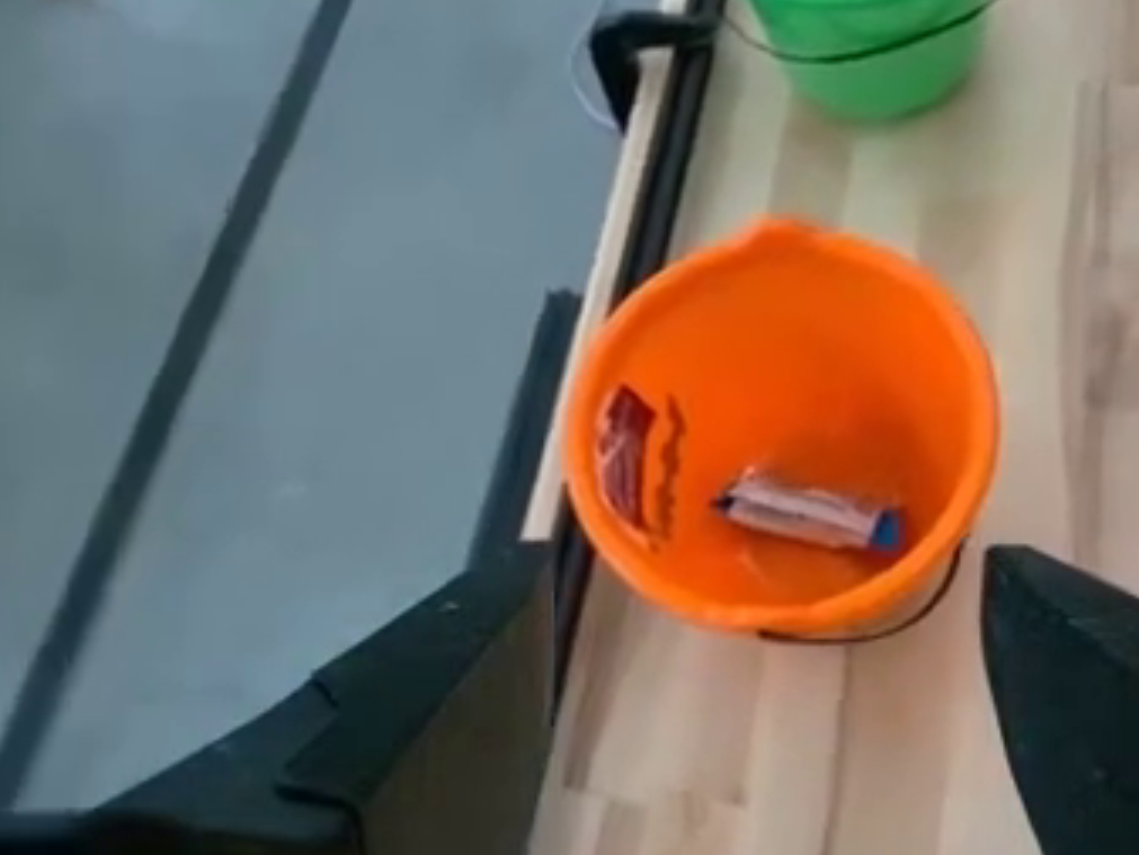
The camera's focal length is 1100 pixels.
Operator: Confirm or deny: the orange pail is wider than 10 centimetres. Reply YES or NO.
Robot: YES
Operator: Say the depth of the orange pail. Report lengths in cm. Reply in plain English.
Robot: Maybe 51.4 centimetres.
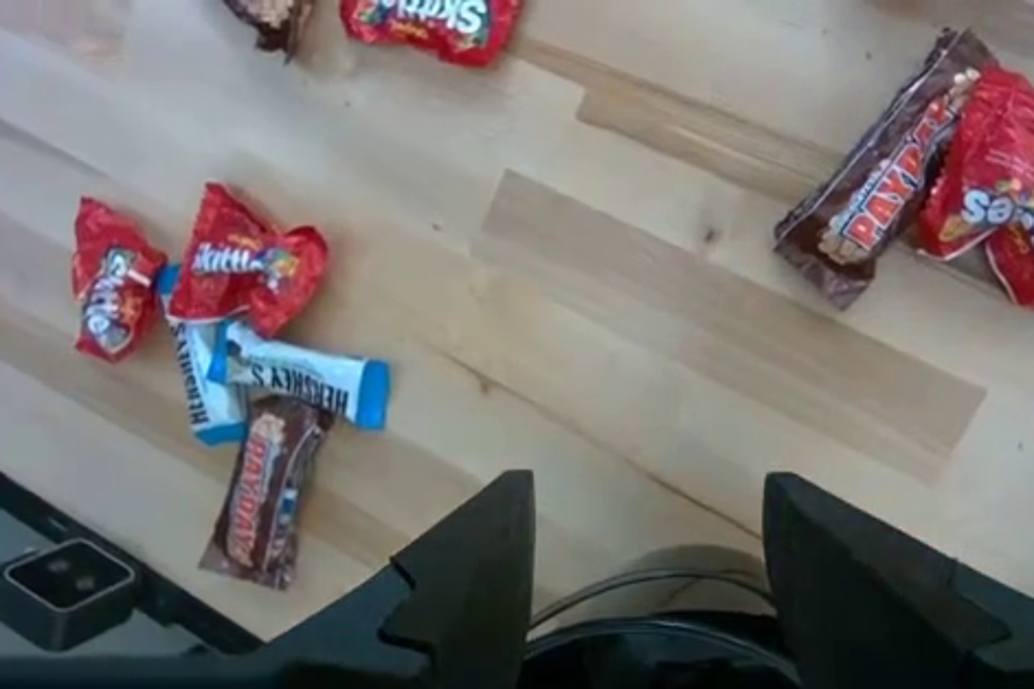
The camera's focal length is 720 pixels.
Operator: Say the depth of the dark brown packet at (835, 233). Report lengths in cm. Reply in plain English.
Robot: Maybe 26.6 centimetres.
